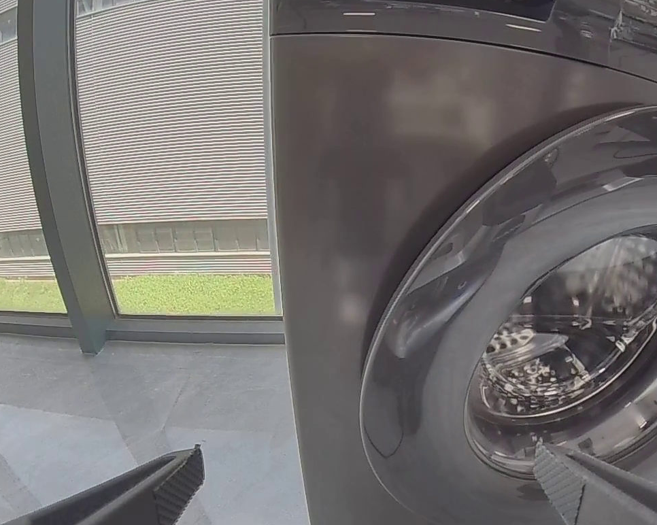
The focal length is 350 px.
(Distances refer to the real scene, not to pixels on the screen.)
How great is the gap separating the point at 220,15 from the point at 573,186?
0.97 m

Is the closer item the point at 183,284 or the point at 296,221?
the point at 296,221

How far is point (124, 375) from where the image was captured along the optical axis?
0.96 meters

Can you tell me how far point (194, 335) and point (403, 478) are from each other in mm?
969

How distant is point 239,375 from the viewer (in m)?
0.98

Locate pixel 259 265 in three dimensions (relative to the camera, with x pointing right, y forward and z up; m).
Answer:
(-0.216, 1.099, -0.009)

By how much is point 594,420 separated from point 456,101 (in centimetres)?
42.8

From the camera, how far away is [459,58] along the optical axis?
18.2 centimetres

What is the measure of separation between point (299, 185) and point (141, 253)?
105.4cm

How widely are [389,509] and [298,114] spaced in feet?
1.38

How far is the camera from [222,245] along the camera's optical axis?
1.08 meters

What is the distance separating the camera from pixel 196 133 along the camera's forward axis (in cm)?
94.1

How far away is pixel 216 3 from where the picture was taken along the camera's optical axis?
0.80 metres

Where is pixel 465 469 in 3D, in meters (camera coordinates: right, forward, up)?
(0.133, 0.301, -0.205)

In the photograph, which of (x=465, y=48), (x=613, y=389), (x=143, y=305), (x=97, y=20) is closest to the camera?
(x=465, y=48)

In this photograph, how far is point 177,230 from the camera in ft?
3.48

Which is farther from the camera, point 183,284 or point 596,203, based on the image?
point 183,284

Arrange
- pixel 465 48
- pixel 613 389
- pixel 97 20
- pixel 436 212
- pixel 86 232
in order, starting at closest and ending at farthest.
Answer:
pixel 465 48 < pixel 436 212 < pixel 613 389 < pixel 97 20 < pixel 86 232

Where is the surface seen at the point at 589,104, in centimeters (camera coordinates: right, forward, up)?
(16.8, 18.4, 10.6)

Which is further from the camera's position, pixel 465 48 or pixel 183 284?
pixel 183 284

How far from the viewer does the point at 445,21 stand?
175 mm

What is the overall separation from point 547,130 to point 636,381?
1.238ft

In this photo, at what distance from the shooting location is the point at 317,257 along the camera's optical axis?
0.795 ft
